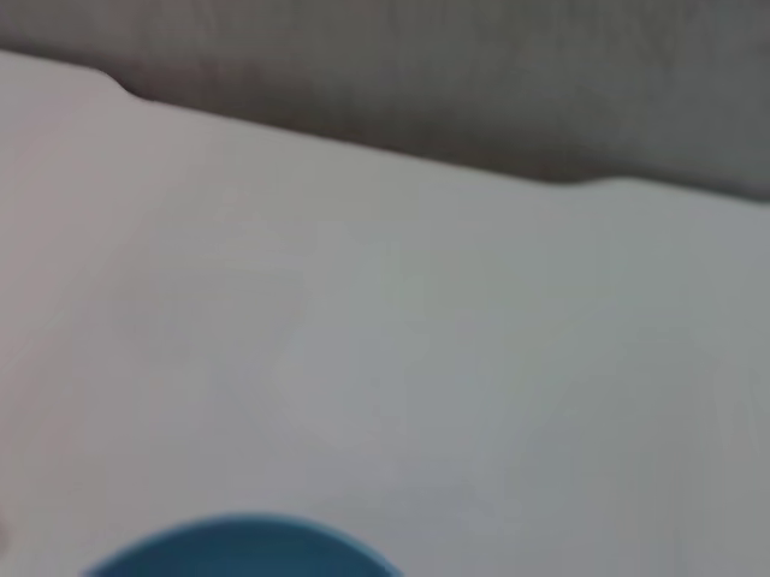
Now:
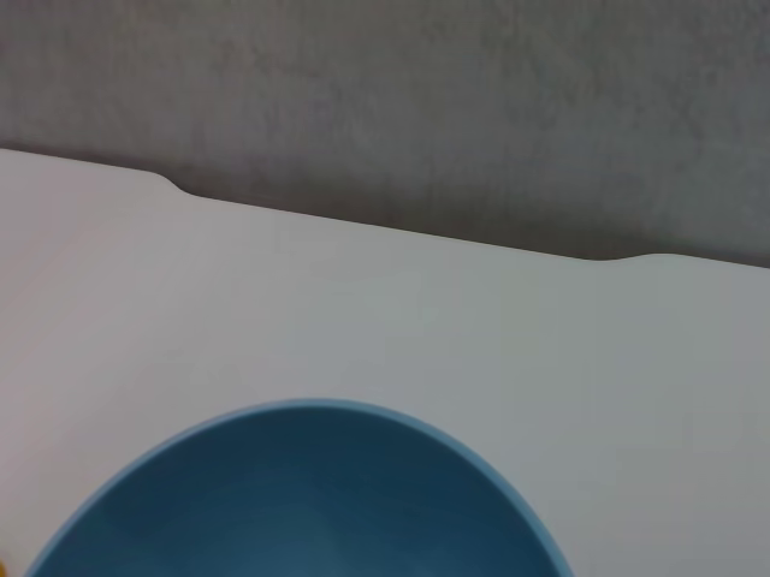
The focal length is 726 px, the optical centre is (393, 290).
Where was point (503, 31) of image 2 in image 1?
out of view
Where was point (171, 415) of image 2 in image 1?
[127, 349]
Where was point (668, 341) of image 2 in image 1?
[621, 274]
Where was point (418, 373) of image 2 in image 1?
[375, 306]
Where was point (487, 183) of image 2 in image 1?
[452, 97]
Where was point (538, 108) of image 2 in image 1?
[507, 22]
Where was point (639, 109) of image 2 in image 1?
[612, 29]
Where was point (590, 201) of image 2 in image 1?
[556, 120]
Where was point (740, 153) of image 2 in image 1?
[710, 79]
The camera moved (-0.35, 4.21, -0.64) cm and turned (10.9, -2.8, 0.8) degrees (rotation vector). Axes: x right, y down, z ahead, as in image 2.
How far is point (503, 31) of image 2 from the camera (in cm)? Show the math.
Same point in image 1: out of view, so can't triangulate
Estimated depth ~ 47.2 cm
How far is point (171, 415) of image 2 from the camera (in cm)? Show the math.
Same point in image 1: (127, 349)
Lens distortion: small
Corrected for the turn = (127, 349) rotated by (-10.9, 2.8, -0.8) degrees = (160, 493)
Shift in y = 493 - 415 = 78 px
Pixels from centre = 493 - 290 = 203 px
Depth = (focal length * move down - pixels from centre * move ahead) / shift = (726 * 4.21 - 203 * (-0.64)) / 78 = (3056.46 - (-129.92)) / 78 = 3186.38 / 78 = 40.9 cm
